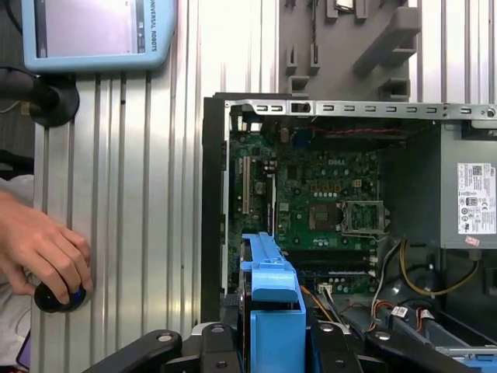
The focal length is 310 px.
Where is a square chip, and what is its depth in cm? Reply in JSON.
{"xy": [324, 217], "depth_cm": 46.9}
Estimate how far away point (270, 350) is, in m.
0.116
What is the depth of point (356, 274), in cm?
45.9
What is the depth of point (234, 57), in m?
0.494
